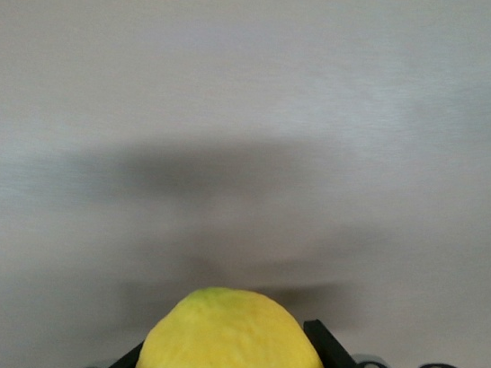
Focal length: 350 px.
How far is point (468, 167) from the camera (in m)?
0.175
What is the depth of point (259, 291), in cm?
19.0
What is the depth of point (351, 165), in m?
0.177
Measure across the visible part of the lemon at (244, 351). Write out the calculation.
Physical span ≈ 5.7 cm
Endpoints: (141, 351), (315, 351)
Apparent span = 315 - 141 = 174 px
